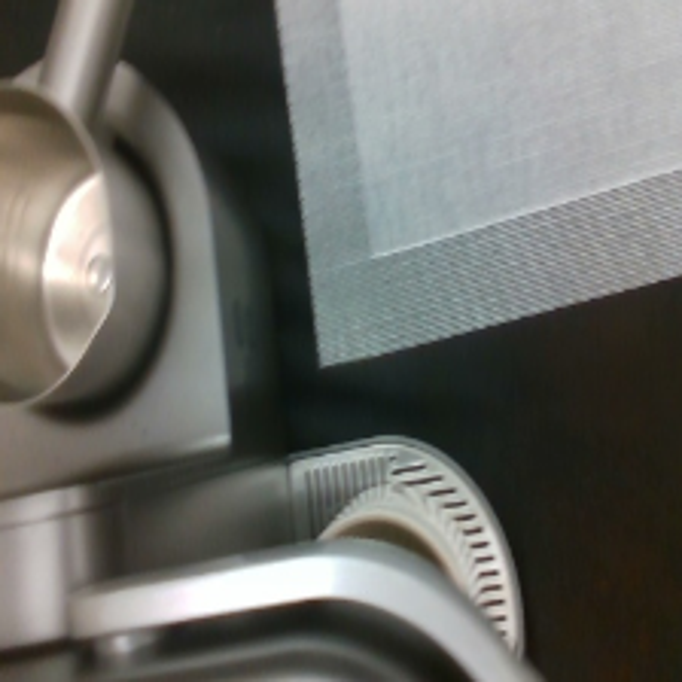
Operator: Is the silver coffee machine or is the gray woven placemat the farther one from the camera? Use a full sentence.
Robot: Between the silver coffee machine and the gray woven placemat, the one lying at greater depth is the gray woven placemat.
